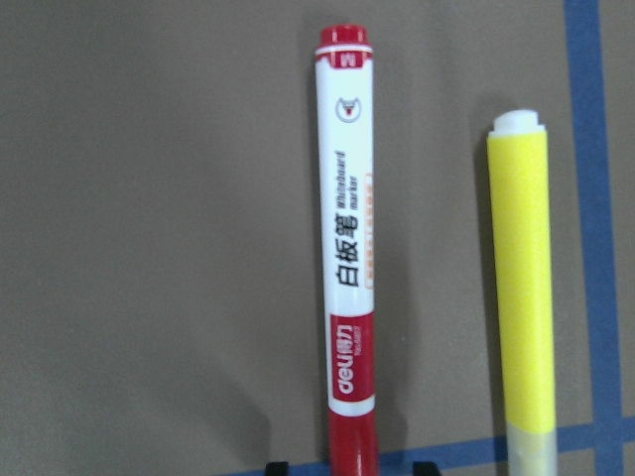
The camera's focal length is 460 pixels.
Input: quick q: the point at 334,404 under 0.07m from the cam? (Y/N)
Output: N.
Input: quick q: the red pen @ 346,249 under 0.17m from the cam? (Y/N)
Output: Y.
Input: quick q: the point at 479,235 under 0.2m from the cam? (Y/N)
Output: Y.
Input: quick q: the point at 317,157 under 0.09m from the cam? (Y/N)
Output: N.
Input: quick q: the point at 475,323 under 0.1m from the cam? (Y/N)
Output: N.
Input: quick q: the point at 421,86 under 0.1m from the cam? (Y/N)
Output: N.
